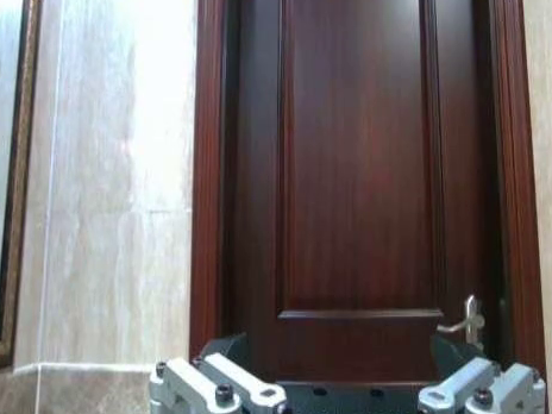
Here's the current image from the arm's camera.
### Depth of the point at (111, 125) from the viewer? Round it.
Depth: 42 inches.

### Guess how far the point at (481, 186) is from the lens. Round it.
38 inches from the camera.

### What distance is the point at (269, 177) from the camera at? Round it.
Around 42 inches.

### I'm wondering how far the point at (487, 98) is from the point at (111, 125). Round it.
39 inches or so.

### does the point at (102, 287) sit further than 20 inches away from the lens
(yes/no)
yes

